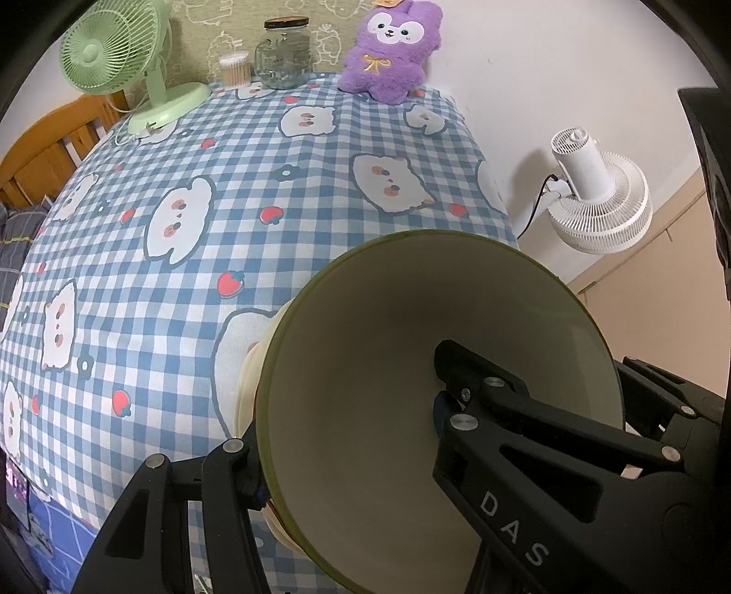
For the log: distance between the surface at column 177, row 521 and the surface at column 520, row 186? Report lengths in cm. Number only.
91

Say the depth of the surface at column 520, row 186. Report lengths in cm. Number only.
67

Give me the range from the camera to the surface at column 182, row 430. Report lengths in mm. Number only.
163

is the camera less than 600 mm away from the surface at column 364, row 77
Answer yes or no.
yes

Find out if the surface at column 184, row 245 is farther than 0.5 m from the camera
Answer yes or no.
no

